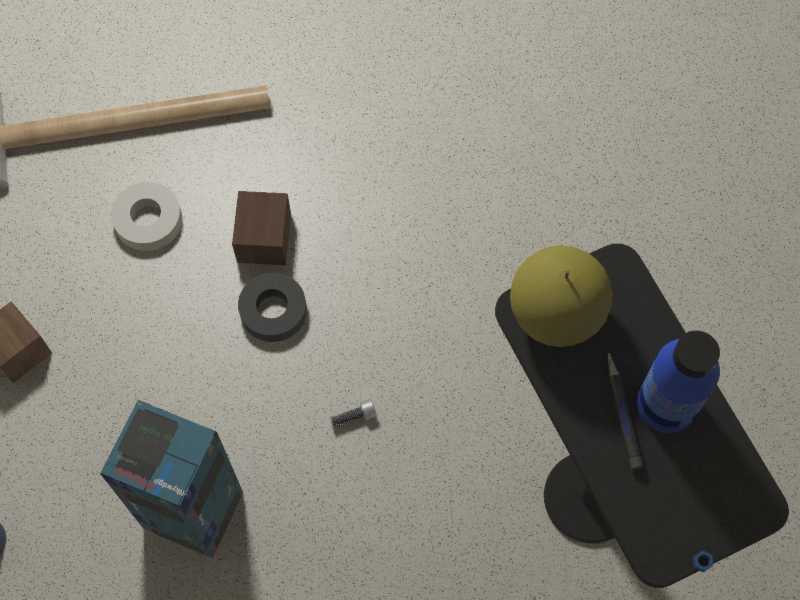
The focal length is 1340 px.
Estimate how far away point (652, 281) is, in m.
1.062
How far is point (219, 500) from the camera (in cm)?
120.1
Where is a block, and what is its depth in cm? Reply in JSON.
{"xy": [261, 228], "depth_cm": 134.4}
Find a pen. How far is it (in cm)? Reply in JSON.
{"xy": [624, 417], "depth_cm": 100.9}
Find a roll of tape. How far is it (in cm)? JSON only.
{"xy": [277, 324], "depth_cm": 133.2}
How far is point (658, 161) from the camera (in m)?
1.424
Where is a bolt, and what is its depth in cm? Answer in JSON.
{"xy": [355, 413], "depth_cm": 130.3}
